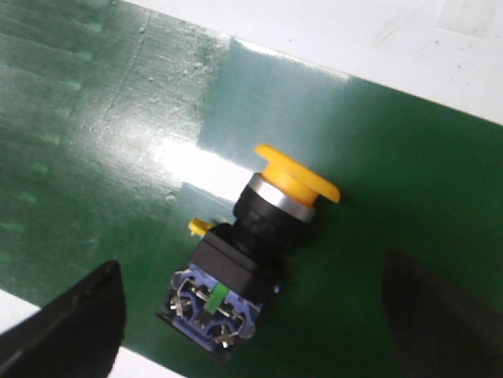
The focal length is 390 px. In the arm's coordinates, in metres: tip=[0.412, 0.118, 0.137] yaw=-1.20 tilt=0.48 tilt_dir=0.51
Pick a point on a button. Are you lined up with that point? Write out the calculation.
Button: at (251, 247)
Spot straight below the gripper: (263, 275)
Offset right in the picture ≈ -0.005 m
Offset up in the picture ≈ 0.009 m
Picture right, in the arm's axes = (cos(yaw), sin(yaw)) = (cos(-1.20), sin(-1.20)) = (0.362, -0.932)
Picture up, in the arm's axes = (-sin(yaw), cos(yaw)) = (0.932, 0.362)
Move = offset right * picture right + offset up * picture up = -0.005 * (0.362, -0.932) + 0.009 * (0.932, 0.362) = (0.007, 0.008) m
New position = tip + move = (0.412, 0.118) + (0.007, 0.008) = (0.419, 0.126) m
Length of the move = sqrt(0.007^2 + 0.008^2) = 0.011 m
Lined up (within 0.02 m)? 0.011 < 0.02, so yes
